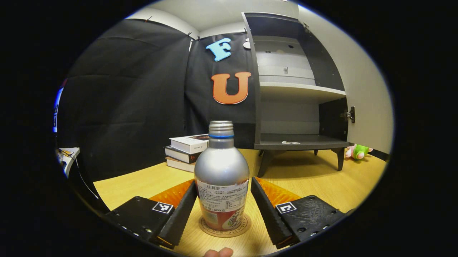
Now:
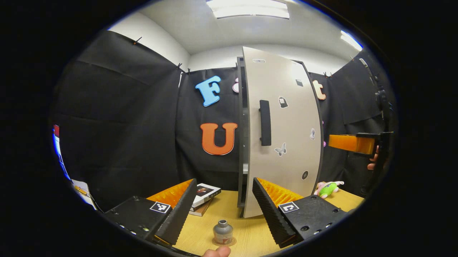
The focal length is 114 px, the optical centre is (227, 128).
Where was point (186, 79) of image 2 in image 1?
[196, 44]
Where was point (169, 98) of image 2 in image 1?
[180, 57]
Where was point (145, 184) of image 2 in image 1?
[146, 141]
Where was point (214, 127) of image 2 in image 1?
[226, 77]
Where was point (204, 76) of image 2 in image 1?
[214, 40]
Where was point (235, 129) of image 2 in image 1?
[248, 77]
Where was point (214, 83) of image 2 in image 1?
[224, 43]
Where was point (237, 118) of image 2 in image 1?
[251, 68]
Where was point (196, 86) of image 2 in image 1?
[207, 47]
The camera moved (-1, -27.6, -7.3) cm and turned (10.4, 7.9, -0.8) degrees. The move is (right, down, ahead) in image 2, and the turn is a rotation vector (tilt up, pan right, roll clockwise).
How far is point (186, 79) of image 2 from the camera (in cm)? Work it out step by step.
In image 1: (196, 44)
Lens distortion: too large to triangulate
Depth by eye: about 105.8 cm
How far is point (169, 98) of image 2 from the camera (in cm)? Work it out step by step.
In image 1: (180, 57)
Lens distortion: too large to triangulate
Depth by eye: about 88.0 cm
